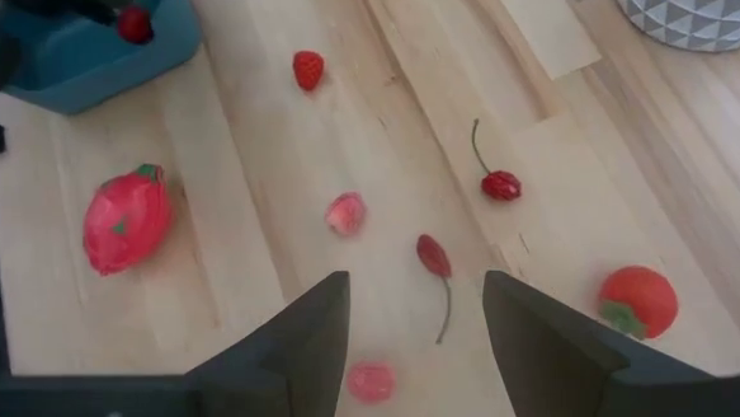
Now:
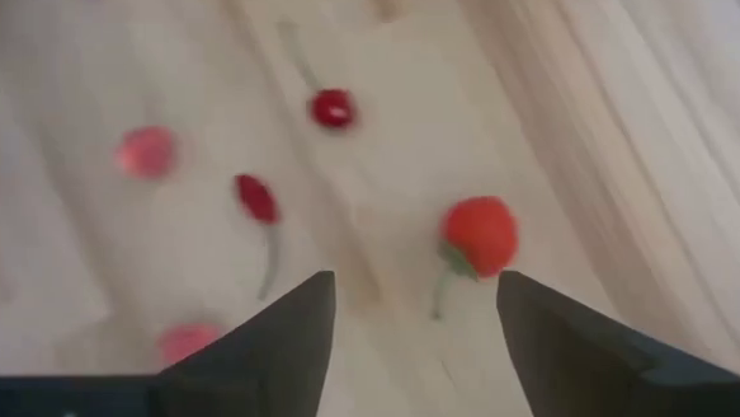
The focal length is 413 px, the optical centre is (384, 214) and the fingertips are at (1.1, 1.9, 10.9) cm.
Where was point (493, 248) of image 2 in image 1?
[660, 310]
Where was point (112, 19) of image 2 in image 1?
[323, 113]
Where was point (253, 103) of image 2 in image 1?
[432, 179]
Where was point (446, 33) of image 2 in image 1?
[593, 130]
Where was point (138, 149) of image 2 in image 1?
[346, 210]
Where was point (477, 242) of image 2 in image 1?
[646, 303]
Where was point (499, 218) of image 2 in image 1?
[663, 284]
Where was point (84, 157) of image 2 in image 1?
[294, 215]
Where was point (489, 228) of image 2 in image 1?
[655, 292]
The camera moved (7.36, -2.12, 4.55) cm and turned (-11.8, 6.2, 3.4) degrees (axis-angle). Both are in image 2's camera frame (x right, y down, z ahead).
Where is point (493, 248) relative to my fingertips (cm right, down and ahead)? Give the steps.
Match in image 1: (660, 310)
Lens distortion: small
With the camera's turn undone = (660, 310) rotated by (11.8, -6.2, -3.4) degrees = (597, 206)
Disparity in x = 597 - 493 = 104 px
Pixels from centre = 597 - 384 = 213 px
Depth = (focal length * move right - pixels from centre * move ahead) / disparity = (413 * 7.36 - 213 * 4.55) / 104 = (3039.68 - 969.15) / 104 = 2070.53 / 104 = 19.9 cm
Right of the camera = (x - centre x) * depth / focal length = (493 - 384) * 19.9 / 413 = 5.3 cm
Down from the camera = (y - centre y) * depth / focal length = (248 - 214) * 19.9 / 413 = 1.6 cm
From the fingertips = (right, down, depth) - fingertips = (5.3, 1.6, 19.9) - (1.1, 1.9, 10.9) = (4.2, -0.3, 9.0) cm
Between the fingers? no
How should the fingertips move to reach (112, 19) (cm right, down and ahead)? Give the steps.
Match in image 1: (323, 113)
Lens distortion: small
With the camera's turn undone = (323, 113) rotated by (11.8, -6.2, -3.4) degrees = (260, 19)
Disparity in x = 260 - 112 = 148 px
Pixels from centre = 260 - 384 = -124 px
Depth = (focal length * move right - pixels from centre * move ahead) / disparity = (413 * 7.36 - (-124) * 4.55) / 148 = (3039.68 - (-564.2)) / 148 = 3603.88 / 148 = 24.4 cm
Right of the camera: about -16.3 cm
Down from the camera: about -11.6 cm
From the fingertips = (right, down, depth) - fingertips = (-16.3, -11.6, 24.4) - (1.1, 1.9, 10.9) = (-17.4, -13.5, 13.5) cm
Between the fingers? no
